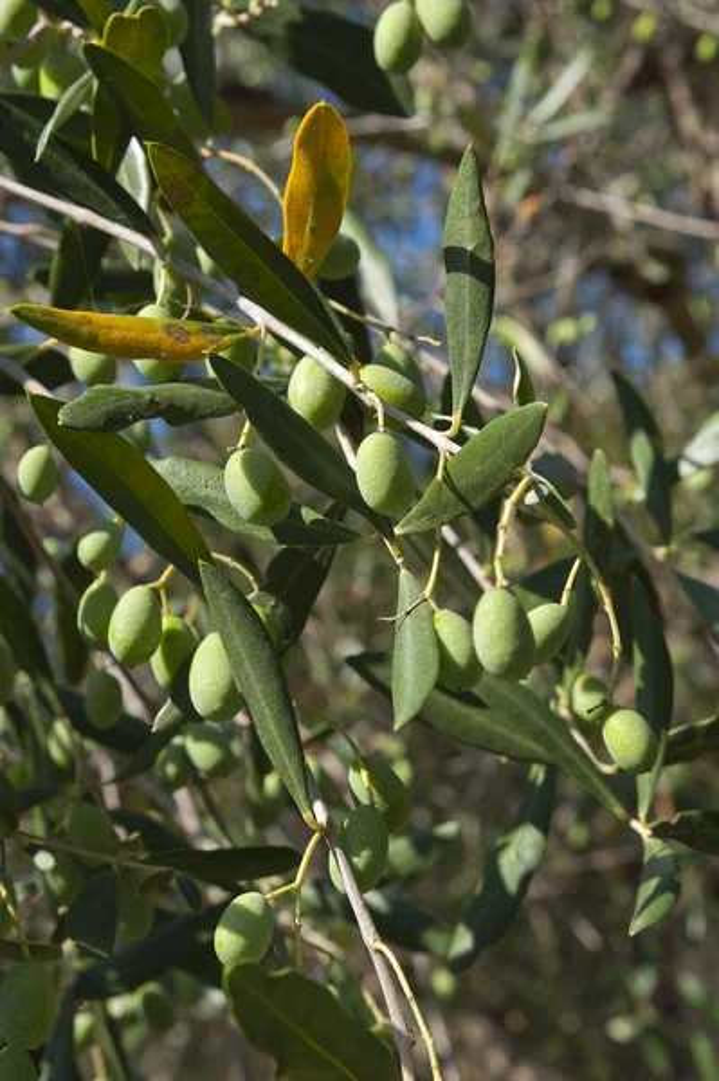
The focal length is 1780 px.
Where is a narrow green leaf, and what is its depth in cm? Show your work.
Location: (500, 725)
Edge pixels: (348, 660), (626, 815)
Size in the image = √((626 - 348)² + (815 - 660)²) = 318 px
Real size ≈ 8.2 cm
Depth = focal length · real size / size in the image = 1780 · 8.2 / 318 = 45.9 cm
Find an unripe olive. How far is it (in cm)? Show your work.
Location: (503, 635)
Edge pixels: (492, 590), (512, 678)
Size in the image = √((512 - 492)² + (678 - 590)²) = 90 px
Real size ≈ 1.8 cm
Depth = focal length · real size / size in the image = 1780 · 1.8 / 90 = 35.6 cm
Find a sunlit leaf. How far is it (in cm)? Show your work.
Location: (469, 280)
Edge pixels: (458, 417), (469, 146)
Size in the image = √((469 - 458)² + (417 - 146)²) = 271 px
Real size ≈ 6.0 cm
Depth = focal length · real size / size in the image = 1780 · 6.0 / 271 = 39.4 cm
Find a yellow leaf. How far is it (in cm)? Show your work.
Location: (128, 334)
Edge pixels: (11, 312), (242, 336)
Size in the image = √((242 - 11)² + (336 - 312)²) = 232 px
Real size ≈ 5.0 cm
Depth = focal length · real size / size in the image = 1780 · 5.0 / 232 = 38.4 cm
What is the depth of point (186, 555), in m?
0.411
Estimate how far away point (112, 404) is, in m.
0.378
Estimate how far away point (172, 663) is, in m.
0.430
